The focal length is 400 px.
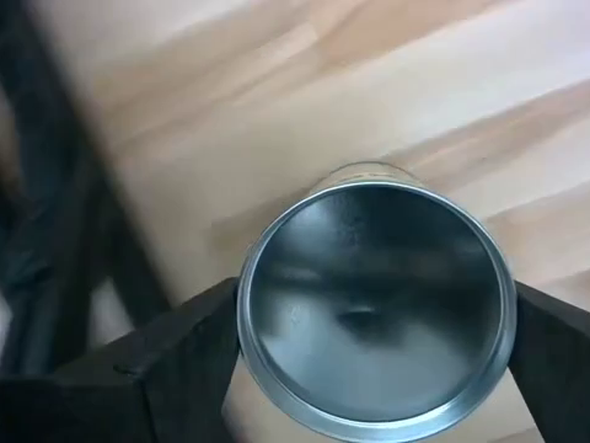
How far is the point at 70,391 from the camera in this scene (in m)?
0.048

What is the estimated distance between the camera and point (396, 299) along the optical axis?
102mm

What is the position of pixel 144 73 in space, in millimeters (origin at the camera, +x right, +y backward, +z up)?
(-71, -196, 70)

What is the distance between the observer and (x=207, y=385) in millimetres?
82

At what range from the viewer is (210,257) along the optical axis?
21.4 cm

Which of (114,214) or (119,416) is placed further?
(114,214)

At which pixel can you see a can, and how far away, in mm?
(375,302), 103 mm

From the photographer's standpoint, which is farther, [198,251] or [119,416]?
[198,251]

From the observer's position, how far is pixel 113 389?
55 mm

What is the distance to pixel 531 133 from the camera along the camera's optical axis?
0.179 metres

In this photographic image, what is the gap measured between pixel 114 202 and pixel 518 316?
0.594 ft

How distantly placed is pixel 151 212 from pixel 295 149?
0.267 feet

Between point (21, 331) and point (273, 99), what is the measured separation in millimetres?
134

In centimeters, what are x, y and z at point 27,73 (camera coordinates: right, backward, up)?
(-11.4, -18.1, 6.4)

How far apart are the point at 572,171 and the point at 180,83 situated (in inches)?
7.63

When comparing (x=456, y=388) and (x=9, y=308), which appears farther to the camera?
(x=9, y=308)

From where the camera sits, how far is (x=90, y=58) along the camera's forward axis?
19.8 cm

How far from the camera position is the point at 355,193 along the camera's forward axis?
0.098 metres
